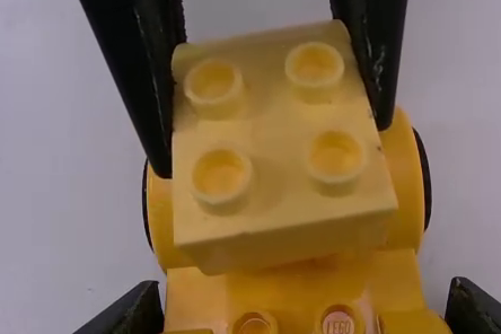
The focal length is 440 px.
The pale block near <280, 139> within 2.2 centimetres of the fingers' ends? No
